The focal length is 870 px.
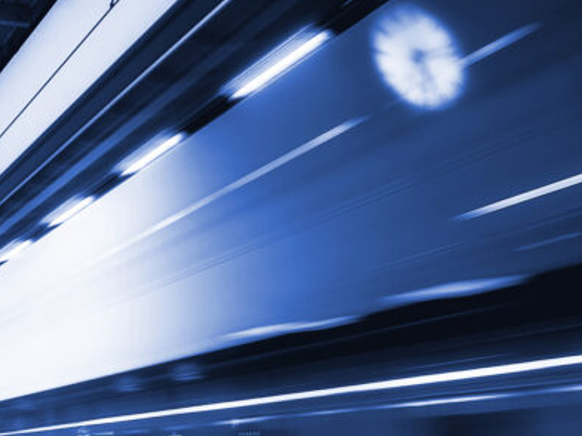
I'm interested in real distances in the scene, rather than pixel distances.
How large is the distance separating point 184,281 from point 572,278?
1.55m

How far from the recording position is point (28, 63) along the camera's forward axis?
6219mm

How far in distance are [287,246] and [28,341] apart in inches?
90.4

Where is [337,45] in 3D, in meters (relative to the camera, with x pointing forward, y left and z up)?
(2.49, -0.12, 0.48)

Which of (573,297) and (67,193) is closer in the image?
(573,297)

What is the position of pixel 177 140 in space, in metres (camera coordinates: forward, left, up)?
(3.27, 0.43, 0.29)

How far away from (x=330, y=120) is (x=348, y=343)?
63 cm

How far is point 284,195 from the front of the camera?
2538mm

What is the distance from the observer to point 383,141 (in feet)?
7.24

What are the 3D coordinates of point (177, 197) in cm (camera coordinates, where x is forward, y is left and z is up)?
(317, 42, 7)

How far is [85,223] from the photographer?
3.94 m

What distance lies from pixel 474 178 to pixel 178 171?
1.50 m

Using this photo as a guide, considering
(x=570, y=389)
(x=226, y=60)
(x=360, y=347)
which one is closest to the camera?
(x=570, y=389)

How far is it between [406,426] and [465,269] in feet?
1.26

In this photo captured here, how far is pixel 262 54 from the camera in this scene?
282cm

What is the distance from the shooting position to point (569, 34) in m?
1.83

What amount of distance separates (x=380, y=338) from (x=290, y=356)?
0.40 metres

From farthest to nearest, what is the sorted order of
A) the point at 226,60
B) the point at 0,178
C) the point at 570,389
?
the point at 0,178 → the point at 226,60 → the point at 570,389

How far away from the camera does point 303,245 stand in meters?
2.41

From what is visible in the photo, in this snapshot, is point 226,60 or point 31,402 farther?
point 31,402

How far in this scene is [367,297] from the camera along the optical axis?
2.15 metres

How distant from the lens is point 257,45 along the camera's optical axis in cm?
283
